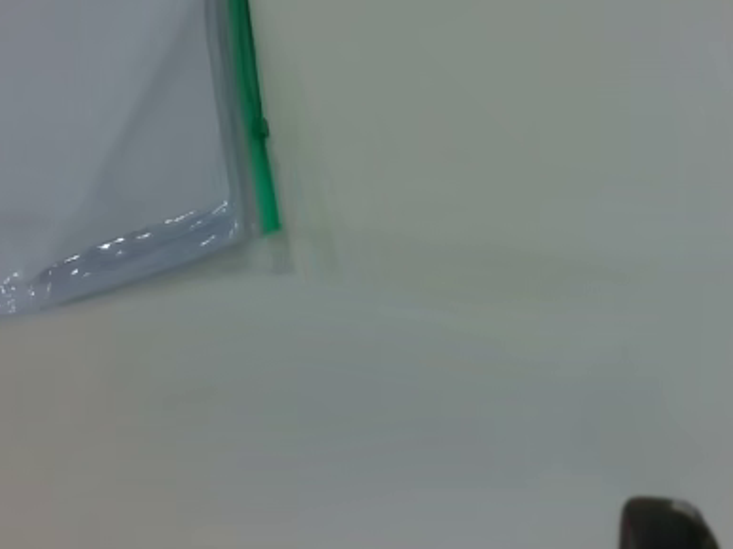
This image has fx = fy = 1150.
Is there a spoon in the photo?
No, there is no spoon in view.
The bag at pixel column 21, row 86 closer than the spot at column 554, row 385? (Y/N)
N.
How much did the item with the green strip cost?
The photo doesn't show its price, so I can't tell.
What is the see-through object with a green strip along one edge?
A clear plastic zip bag
